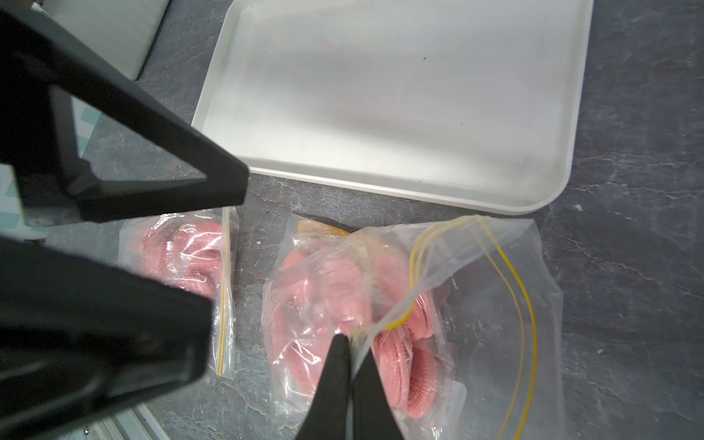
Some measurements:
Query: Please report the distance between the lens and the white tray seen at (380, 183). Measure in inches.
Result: 9.0 in.
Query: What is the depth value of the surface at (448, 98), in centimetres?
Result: 21.8 cm.
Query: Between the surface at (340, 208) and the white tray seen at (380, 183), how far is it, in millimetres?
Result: 46 mm.
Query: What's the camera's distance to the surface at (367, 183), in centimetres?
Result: 23.2 cm.
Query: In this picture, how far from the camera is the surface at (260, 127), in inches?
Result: 11.9 in.
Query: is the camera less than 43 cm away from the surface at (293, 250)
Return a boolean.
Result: True
